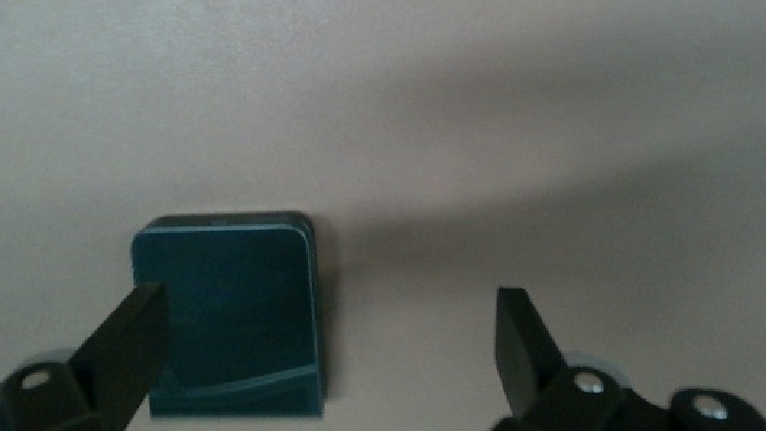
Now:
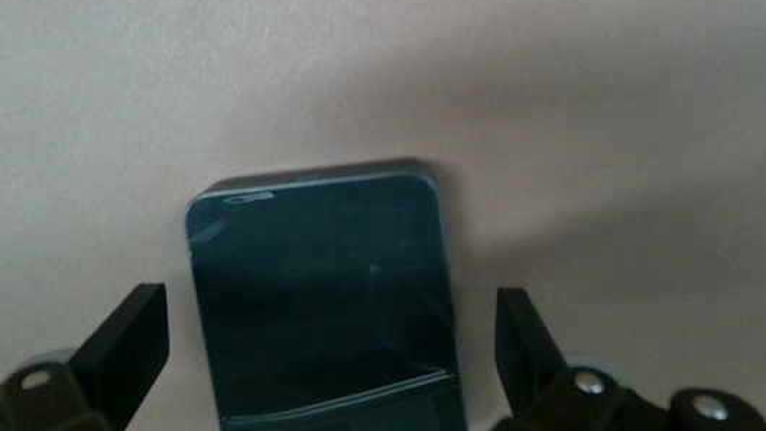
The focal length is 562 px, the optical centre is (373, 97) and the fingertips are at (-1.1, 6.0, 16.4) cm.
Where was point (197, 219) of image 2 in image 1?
[141, 249]
